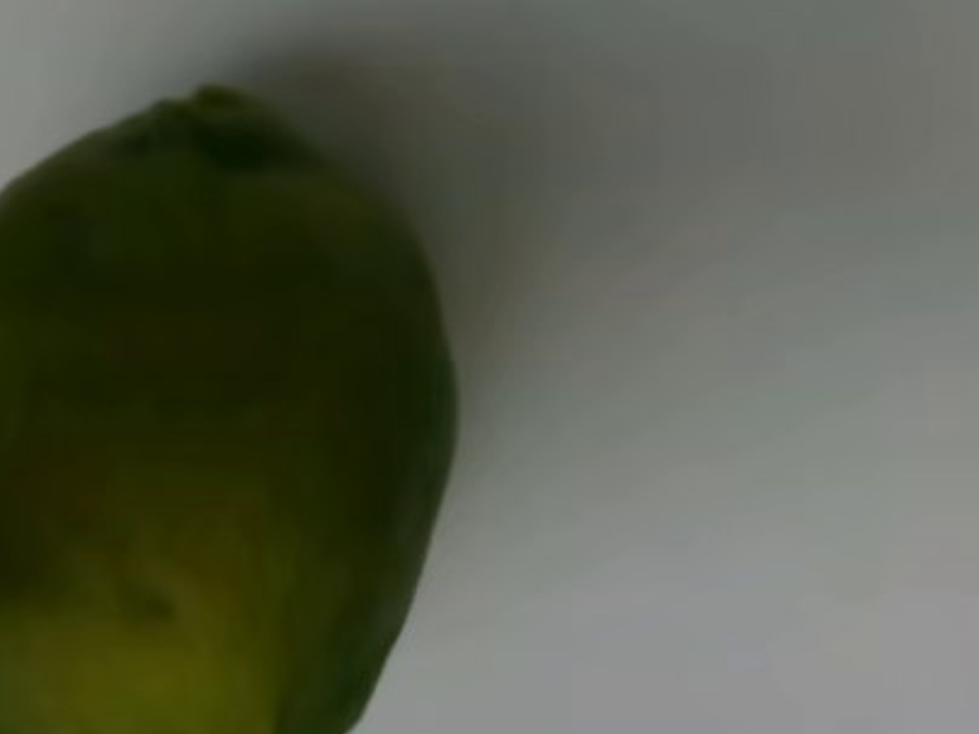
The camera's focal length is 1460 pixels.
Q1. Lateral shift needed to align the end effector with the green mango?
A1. left: 2.7 cm

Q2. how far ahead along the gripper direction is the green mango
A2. 1.1 cm

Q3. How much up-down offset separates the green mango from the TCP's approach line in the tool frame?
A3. up: 0.5 cm

